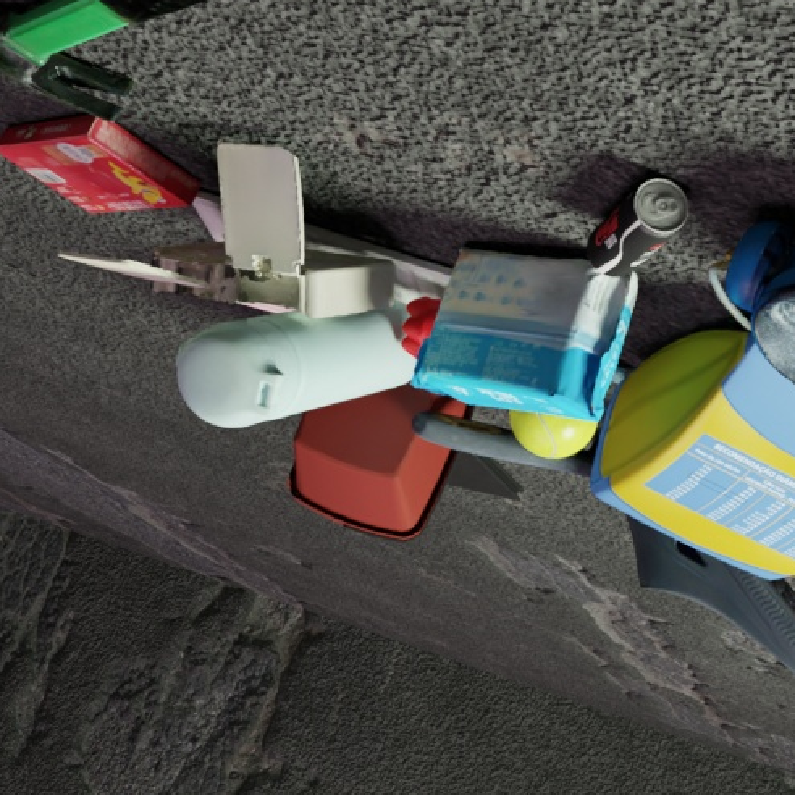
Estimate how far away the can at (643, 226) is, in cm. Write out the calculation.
Edges: (593, 270), (681, 186)
True size across the view ≈ 6.5 cm
Size in the image = sqrt((681 - 593)^2 + (270 - 186)^2) = 122 px
Focal length ≈ 1480 px
Depth = focal length * true size / size in the image = 1480 * 6.5 / 122 = 78.9 cm
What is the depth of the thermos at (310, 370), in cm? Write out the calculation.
Edges: (177, 385), (399, 329)
True size across the view ≈ 15.0 cm
Size in the image = sqrt((399 - 177)^2 + (385 - 329)^2) = 229 px
Depth = focal length * true size / size in the image = 1480 * 15.0 / 229 = 96.9 cm
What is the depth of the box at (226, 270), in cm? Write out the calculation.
Edges: (64, 253), (351, 312)
True size across the view ≈ 18.6 cm
Size in the image = sqrt((351 - 64)^2 + (312 - 253)^2) = 293 px
Depth = focal length * true size / size in the image = 1480 * 18.6 / 293 = 94.0 cm
